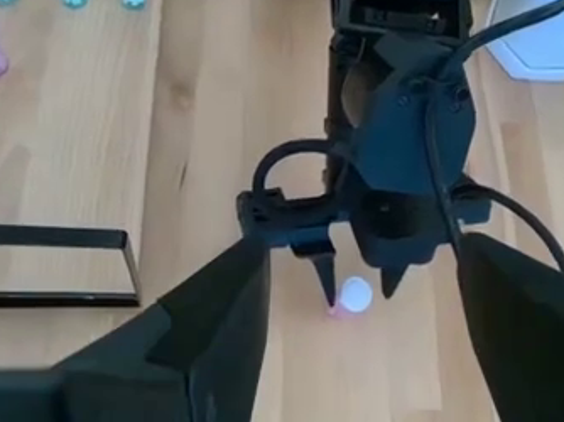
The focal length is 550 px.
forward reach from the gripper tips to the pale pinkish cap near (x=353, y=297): 27cm.
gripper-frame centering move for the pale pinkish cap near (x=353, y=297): 3cm right, 19cm down.
